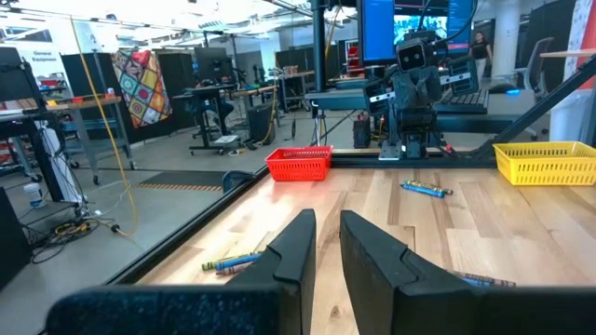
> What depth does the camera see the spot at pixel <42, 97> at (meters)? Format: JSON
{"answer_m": 2.591}
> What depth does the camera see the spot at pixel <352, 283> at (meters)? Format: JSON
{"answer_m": 0.089}
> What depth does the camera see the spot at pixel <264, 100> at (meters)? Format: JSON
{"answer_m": 5.414}
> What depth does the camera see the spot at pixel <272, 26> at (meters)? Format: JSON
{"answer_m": 5.451}
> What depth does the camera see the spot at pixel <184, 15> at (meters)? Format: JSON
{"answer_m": 5.303}
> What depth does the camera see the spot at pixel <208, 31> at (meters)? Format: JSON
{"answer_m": 5.353}
